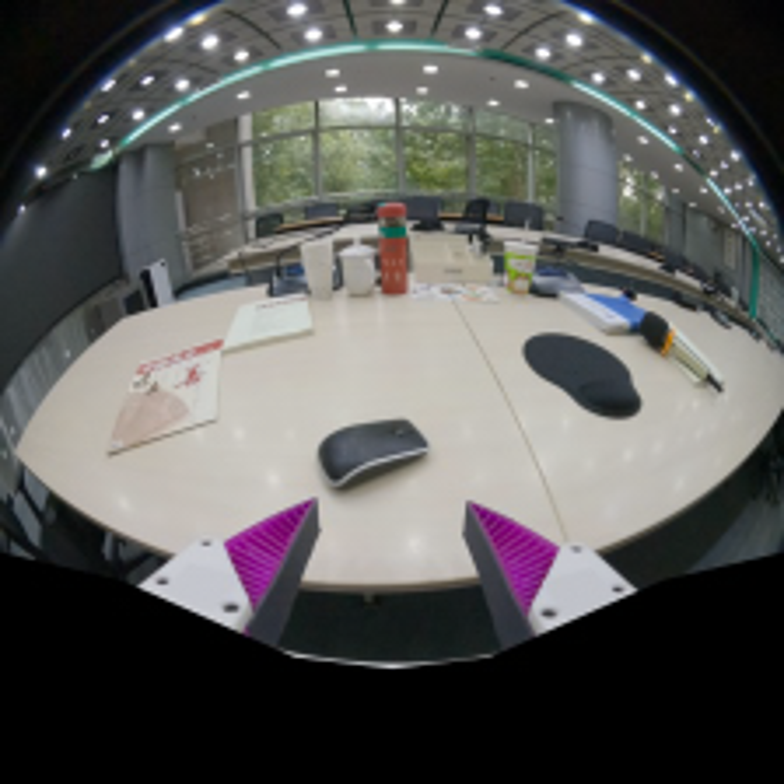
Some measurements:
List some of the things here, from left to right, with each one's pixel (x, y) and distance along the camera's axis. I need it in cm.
magazine: [176, 393]; 40.7 cm
white notebook: [257, 323]; 59.0 cm
black office chair: [264, 225]; 394.3 cm
white paper cup: [316, 257]; 64.3 cm
black computer mouse: [355, 453]; 27.8 cm
white mug: [358, 260]; 64.8 cm
black office chair: [358, 211]; 260.4 cm
red bottle: [390, 215]; 59.9 cm
green and white cup: [519, 260]; 63.8 cm
black office chair: [523, 215]; 274.6 cm
black mouse pad: [596, 379]; 39.5 cm
black office chair: [596, 232]; 271.9 cm

